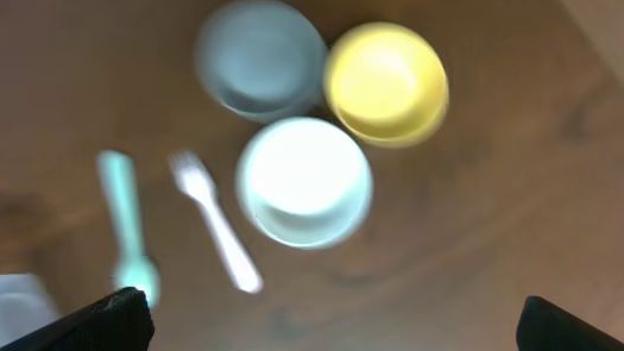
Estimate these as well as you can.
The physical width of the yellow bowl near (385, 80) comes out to 12.5 cm.
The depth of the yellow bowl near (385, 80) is 42.2 cm.
